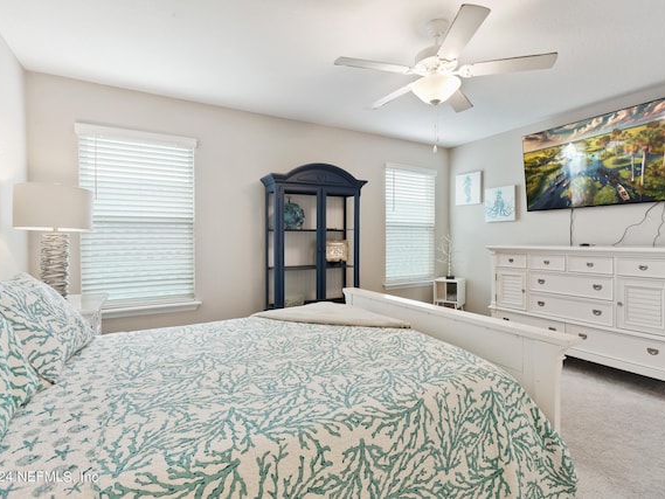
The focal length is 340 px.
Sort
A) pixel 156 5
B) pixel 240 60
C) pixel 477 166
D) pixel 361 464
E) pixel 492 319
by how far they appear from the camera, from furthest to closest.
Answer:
pixel 477 166, pixel 240 60, pixel 156 5, pixel 492 319, pixel 361 464

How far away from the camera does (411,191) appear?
4638 millimetres

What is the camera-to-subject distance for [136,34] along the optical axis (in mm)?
2217

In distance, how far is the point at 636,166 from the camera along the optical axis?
2927mm

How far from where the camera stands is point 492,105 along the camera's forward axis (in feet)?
10.7

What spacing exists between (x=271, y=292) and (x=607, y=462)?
115 inches

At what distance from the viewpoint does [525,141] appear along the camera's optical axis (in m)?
3.76

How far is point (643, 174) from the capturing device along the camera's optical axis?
9.48ft

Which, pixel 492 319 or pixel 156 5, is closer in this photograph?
pixel 492 319

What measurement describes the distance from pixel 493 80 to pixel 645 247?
1.94 meters

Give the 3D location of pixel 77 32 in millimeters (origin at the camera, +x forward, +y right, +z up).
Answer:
(2204, -1597, 1366)

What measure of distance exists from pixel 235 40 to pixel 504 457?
2676 millimetres

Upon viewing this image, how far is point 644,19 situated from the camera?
6.43 feet

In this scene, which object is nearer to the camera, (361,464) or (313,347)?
(361,464)

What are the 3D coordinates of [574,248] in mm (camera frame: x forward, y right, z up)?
(3012, 2185, 10)

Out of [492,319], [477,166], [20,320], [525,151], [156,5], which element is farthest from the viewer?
[477,166]

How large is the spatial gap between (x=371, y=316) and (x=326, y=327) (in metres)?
0.29

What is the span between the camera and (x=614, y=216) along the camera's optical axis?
124 inches

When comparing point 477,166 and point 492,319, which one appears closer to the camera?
point 492,319

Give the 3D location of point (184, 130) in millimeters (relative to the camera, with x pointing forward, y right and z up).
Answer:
(3244, -1382, 1114)

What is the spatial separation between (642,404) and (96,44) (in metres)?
4.59

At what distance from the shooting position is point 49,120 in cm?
278

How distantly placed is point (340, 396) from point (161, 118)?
3.08 metres
